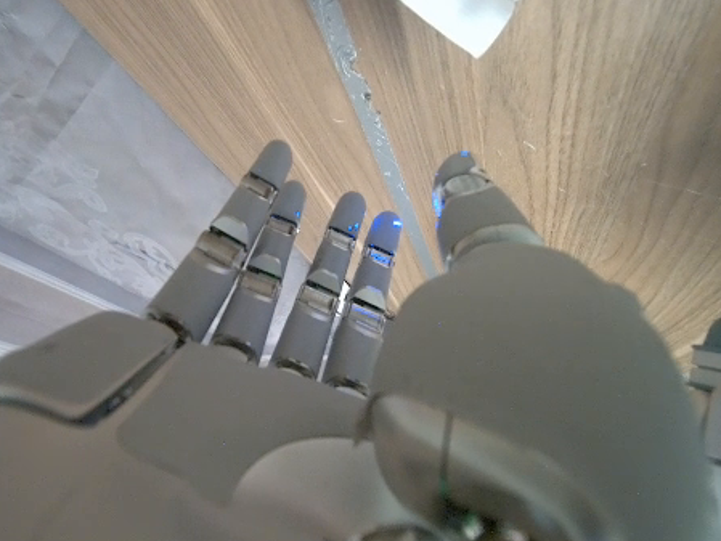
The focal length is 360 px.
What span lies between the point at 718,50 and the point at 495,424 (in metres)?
0.19

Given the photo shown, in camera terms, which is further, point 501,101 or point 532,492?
point 501,101

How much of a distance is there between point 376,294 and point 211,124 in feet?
1.06

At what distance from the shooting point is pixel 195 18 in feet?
0.79

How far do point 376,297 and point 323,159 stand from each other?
0.773 feet

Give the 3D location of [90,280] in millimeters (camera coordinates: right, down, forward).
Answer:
(-280, 9, 335)

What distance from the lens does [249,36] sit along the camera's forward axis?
0.781 feet

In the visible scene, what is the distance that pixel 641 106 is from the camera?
188 mm

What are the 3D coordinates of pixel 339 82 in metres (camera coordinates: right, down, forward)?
(-0.016, -0.115, 0.244)

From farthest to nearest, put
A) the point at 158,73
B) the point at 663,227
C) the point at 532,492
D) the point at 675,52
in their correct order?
the point at 158,73 > the point at 663,227 > the point at 675,52 > the point at 532,492

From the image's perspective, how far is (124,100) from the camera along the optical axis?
0.34 m

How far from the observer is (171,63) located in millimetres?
299

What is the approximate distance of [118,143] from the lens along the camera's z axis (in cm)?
34.3

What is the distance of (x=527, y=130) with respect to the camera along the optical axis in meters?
0.22

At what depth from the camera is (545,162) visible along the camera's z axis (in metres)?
0.24

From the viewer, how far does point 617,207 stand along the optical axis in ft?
0.82

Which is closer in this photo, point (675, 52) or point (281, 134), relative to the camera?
point (675, 52)

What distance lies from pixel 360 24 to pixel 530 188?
0.15 meters

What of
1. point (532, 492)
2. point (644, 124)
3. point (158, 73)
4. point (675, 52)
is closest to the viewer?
point (532, 492)

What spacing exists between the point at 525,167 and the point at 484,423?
23.4 cm

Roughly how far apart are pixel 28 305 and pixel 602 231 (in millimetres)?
475

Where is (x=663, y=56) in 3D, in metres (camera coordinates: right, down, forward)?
(0.120, -0.079, 0.167)

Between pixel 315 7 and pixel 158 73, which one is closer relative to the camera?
pixel 315 7
